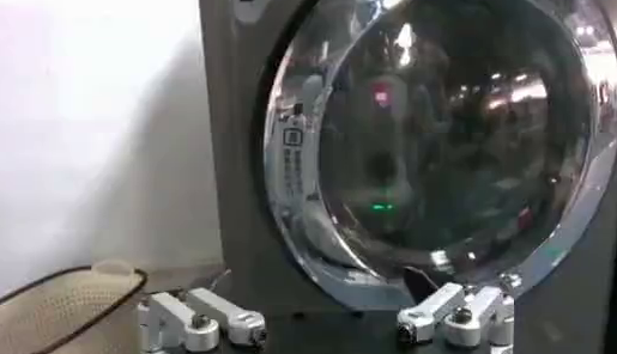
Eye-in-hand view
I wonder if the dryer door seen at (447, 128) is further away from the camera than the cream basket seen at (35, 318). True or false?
False

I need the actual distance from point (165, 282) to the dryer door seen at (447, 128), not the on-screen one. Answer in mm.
1091 millimeters

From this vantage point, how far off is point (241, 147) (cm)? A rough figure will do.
54 centimeters

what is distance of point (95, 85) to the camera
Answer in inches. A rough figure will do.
47 inches

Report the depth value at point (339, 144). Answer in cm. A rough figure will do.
55 centimeters

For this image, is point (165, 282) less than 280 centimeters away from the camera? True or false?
True

